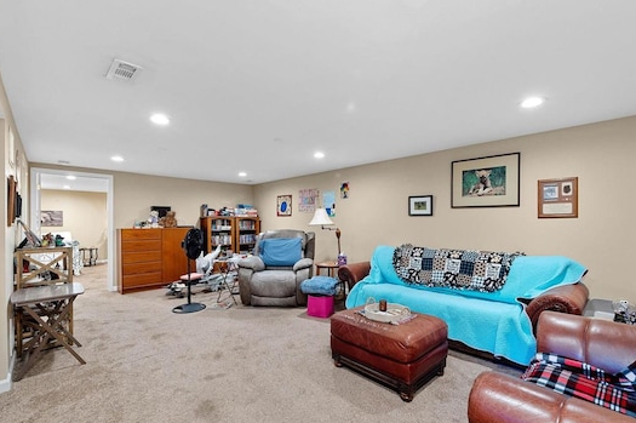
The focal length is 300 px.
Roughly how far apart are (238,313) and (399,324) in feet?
8.19

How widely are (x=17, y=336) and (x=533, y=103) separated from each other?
4859 millimetres

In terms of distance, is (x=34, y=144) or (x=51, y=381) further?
(x=34, y=144)

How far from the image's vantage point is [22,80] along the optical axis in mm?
2210

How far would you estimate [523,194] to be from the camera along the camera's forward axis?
3.25m

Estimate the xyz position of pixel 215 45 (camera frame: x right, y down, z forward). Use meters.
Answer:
(-0.57, -0.93, 1.73)

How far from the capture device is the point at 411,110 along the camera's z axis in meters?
2.63

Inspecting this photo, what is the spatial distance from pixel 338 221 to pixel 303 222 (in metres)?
1.02

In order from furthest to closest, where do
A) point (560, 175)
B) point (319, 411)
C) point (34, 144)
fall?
1. point (34, 144)
2. point (560, 175)
3. point (319, 411)

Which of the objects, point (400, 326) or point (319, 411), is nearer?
point (319, 411)

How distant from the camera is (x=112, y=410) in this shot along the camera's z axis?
6.39 feet

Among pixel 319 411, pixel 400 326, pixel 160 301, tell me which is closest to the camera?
pixel 319 411

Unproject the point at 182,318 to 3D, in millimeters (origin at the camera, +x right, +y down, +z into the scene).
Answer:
(-1722, 1377, 3831)

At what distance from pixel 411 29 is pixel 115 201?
5.96m

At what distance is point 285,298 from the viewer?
4.24 meters

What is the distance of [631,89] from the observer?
2102 millimetres

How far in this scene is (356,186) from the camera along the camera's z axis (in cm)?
509

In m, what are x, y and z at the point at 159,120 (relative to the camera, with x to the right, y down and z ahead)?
(-1.52, -0.87, 2.98)

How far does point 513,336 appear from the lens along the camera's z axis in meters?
2.33

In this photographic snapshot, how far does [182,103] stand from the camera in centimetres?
255

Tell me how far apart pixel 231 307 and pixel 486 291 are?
3.32m

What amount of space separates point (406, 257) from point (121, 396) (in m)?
3.05

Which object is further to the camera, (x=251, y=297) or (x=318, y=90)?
(x=251, y=297)
